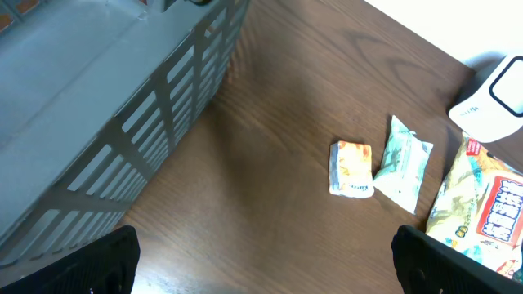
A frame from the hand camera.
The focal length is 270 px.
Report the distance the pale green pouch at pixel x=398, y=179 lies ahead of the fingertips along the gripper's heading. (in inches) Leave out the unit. 9.3
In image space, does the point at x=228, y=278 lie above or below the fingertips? below
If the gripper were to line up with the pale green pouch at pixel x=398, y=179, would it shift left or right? right
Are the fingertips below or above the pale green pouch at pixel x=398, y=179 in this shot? below
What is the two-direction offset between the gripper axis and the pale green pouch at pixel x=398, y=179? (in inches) right 7.3, down 5.0
